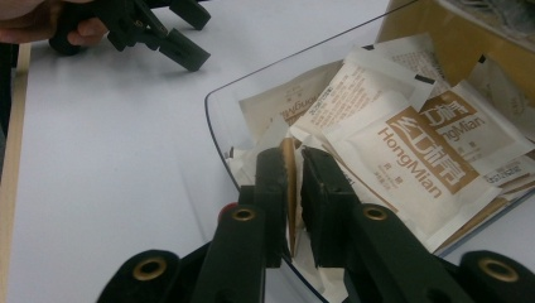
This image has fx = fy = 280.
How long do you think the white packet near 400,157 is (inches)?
2.6 in.
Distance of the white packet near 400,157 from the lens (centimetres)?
12.4 cm.
